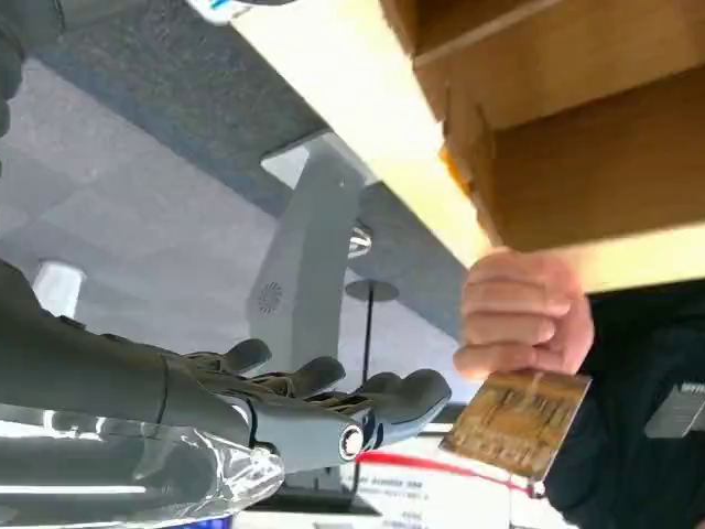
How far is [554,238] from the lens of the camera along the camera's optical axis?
0.186 m

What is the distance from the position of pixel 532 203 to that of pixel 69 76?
1.469m

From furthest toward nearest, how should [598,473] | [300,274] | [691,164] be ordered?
[300,274]
[598,473]
[691,164]

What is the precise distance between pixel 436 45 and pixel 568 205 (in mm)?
80

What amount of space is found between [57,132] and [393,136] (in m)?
1.559

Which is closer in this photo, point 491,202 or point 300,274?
point 491,202

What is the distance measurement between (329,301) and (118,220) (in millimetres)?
1189

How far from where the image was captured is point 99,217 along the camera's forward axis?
1.980 meters

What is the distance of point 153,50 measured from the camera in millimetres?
1186

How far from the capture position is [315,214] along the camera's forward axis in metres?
1.371

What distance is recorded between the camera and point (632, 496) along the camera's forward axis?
2.220 ft

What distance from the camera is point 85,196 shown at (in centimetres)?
182.8

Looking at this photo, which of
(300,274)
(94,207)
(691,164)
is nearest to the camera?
(691,164)

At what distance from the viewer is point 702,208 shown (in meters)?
0.164

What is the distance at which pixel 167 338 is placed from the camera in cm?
356.2

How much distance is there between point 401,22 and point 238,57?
46.80 inches

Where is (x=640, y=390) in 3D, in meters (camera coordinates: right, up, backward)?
(0.402, -0.177, -0.699)

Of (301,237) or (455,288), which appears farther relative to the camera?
(455,288)

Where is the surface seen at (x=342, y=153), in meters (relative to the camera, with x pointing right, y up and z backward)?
(-0.035, 0.342, -1.477)

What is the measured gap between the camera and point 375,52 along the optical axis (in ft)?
0.916

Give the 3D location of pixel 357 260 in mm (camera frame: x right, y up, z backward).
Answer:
(18, 18, -2221)

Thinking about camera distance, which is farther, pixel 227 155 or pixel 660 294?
pixel 227 155

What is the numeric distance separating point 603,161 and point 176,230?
2067 millimetres
